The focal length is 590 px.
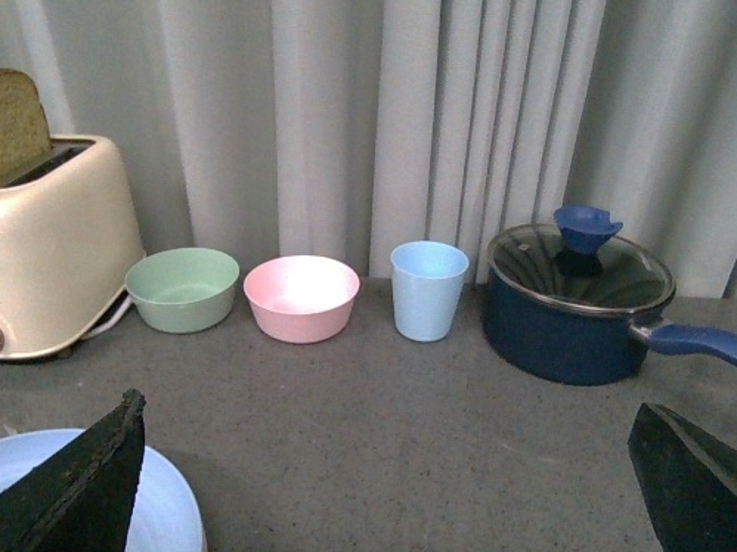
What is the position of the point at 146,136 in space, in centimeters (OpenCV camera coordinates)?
(-25.7, -16.1, 66.8)

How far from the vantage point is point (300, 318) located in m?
0.554

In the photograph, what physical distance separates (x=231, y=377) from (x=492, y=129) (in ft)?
1.185

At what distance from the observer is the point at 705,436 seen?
0.091 m

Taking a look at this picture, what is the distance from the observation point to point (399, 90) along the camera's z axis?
59.2 cm

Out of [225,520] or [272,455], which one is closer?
[225,520]

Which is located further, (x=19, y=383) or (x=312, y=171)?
(x=312, y=171)

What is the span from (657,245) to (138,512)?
625 millimetres

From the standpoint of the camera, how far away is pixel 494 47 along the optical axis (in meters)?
0.566

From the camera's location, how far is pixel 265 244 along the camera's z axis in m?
0.720

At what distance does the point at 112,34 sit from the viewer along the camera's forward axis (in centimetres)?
60.9

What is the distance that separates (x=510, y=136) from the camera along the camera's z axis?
616mm

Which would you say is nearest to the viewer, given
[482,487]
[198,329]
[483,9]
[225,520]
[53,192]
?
[225,520]

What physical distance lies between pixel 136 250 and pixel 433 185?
34.3 cm

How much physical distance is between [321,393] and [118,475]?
442mm

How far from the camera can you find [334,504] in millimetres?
412

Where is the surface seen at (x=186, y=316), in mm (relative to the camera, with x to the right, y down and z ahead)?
(-180, 40, 572)

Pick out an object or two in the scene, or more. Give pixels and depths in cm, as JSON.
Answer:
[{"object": "dark blue lidded pot", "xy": [578, 303], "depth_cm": 50.5}]
